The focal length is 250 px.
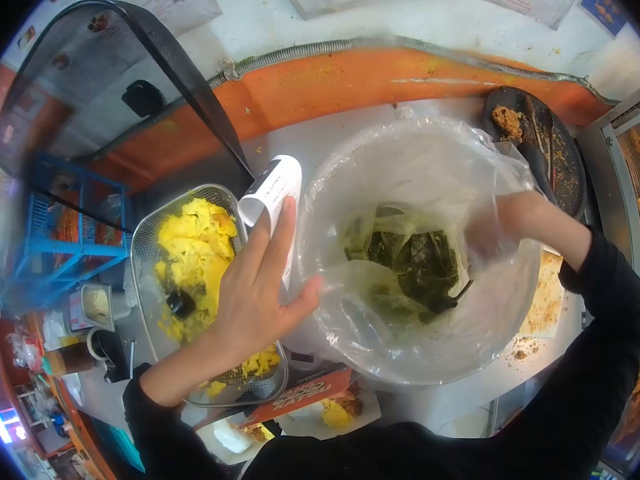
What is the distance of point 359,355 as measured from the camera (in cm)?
20.0

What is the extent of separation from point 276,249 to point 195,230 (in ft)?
1.05

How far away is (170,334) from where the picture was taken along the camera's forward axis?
0.42m

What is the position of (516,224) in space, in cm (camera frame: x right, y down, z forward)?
(15.9, -1.4, 15.3)

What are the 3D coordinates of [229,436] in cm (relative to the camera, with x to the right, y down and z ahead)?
(-20.1, 41.9, 37.5)

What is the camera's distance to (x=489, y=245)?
0.19m

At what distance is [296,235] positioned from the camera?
21.4 centimetres

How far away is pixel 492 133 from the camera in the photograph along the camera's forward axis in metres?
0.39

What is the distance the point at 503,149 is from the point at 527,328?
1.310 feet

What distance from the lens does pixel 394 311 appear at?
32.3 centimetres

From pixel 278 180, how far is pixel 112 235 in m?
0.67

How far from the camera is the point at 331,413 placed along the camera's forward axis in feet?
1.19

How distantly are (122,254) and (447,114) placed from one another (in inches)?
32.45

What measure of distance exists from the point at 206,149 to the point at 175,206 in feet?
0.58

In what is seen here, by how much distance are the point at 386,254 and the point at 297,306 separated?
262 mm

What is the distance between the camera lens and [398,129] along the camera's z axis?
21.8cm

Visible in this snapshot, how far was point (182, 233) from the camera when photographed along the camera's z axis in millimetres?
412

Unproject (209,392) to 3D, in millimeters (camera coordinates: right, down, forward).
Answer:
(-210, 282, 360)
